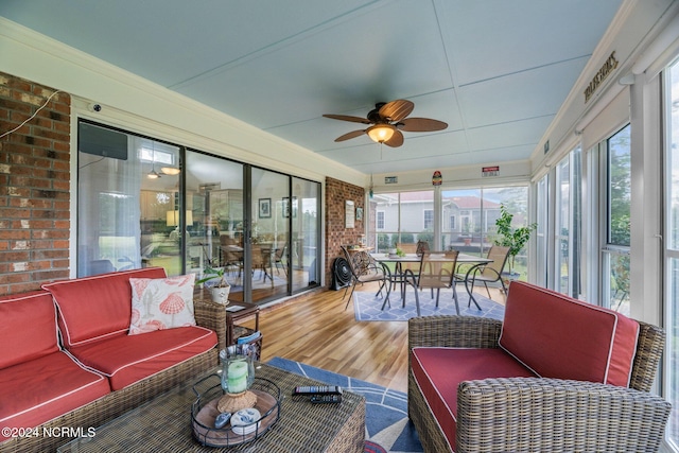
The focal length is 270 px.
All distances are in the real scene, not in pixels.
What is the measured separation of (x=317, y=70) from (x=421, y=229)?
4.72 metres

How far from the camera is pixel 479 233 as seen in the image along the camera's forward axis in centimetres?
582

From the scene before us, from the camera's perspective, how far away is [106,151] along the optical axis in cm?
238

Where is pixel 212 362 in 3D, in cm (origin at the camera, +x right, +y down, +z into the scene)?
(-92, 98, 199)

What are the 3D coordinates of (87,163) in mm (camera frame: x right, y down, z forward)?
(-2072, -515, 2260)

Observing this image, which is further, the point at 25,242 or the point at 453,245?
the point at 453,245

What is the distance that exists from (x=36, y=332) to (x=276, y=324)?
2128 millimetres

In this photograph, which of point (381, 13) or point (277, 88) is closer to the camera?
point (381, 13)

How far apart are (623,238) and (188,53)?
335 centimetres

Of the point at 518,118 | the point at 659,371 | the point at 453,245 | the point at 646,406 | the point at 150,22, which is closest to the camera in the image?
the point at 646,406

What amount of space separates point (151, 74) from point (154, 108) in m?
0.31

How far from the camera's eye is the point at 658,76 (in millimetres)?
1394

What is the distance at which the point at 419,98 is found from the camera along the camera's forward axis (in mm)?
2719

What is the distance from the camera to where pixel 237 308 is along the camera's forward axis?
8.08ft

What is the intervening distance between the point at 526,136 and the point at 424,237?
2.90 m

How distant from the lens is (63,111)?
2000 mm

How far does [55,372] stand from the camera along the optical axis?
1.42 meters

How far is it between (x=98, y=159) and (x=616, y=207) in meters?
4.05

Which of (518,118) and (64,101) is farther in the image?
(518,118)

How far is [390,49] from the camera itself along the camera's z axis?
198 cm

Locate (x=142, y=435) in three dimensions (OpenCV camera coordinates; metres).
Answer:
(-0.73, 0.78, 1.03)

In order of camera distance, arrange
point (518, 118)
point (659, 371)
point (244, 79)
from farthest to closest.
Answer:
point (518, 118)
point (244, 79)
point (659, 371)

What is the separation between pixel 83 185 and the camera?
2.24 m
